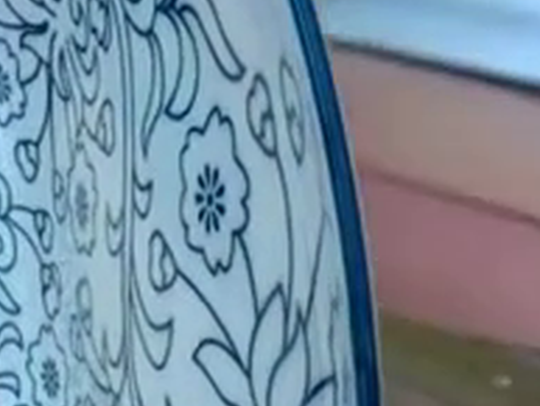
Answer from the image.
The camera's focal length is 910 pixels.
1. Would the spot at pixel (x=40, y=362) be farther from the viewpoint than the patterned plate at (x=160, y=231)? Reply YES or NO.
YES
2. Tell me if the spot at pixel (x=183, y=191) is nearer to the camera than 6 centimetres. Reply YES or NO.
NO
3. How far is the spot at pixel (x=183, y=191) located from the patterned plate at (x=160, y=231)?
1.0 centimetres
4. What's the 3D distance the spot at pixel (x=40, y=362) to the spot at pixel (x=118, y=281)?
4.0 centimetres
5. Kindly provide the distance between the spot at pixel (x=398, y=74) and the spot at pixel (x=468, y=186).
4.0 centimetres
6. The spot at pixel (x=409, y=205): how much farther than the spot at pixel (x=356, y=331)?
10.6 centimetres
7. In this picture, how far from the camera is the spot at pixel (x=398, y=74)?
23.2 centimetres
